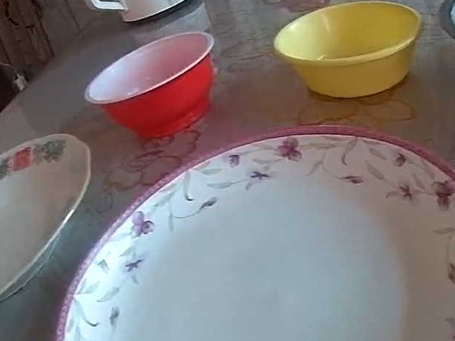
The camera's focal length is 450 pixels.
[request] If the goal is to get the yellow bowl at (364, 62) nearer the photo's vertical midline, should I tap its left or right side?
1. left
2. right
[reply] 2
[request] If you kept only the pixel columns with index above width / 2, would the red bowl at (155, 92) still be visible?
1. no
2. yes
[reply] 1
